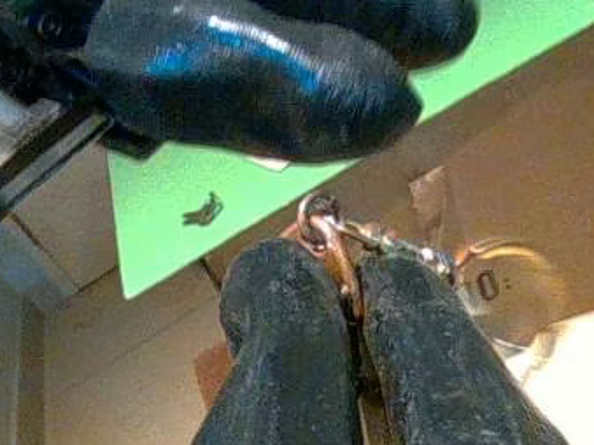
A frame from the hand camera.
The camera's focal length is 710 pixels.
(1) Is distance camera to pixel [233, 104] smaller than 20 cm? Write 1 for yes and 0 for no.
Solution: 1
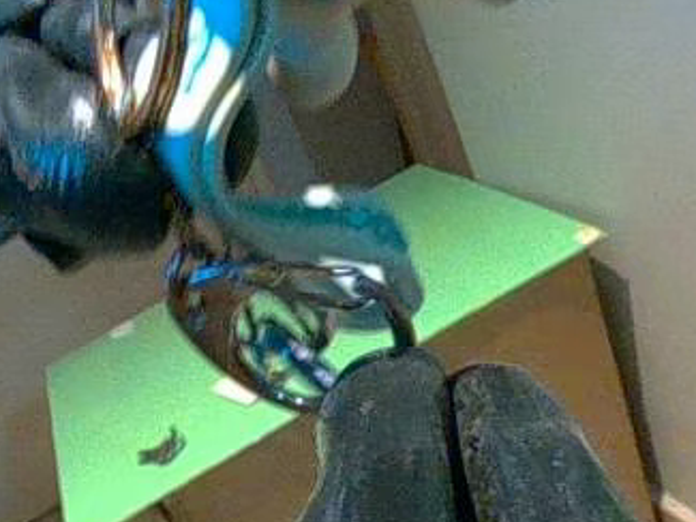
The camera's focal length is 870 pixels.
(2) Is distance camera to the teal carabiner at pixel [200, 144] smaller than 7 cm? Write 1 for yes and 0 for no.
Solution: 0
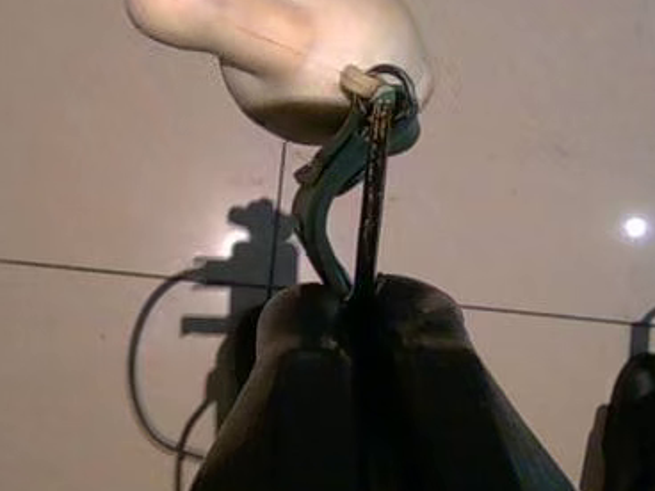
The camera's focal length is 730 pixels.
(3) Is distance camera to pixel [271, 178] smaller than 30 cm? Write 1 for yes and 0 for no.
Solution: 0
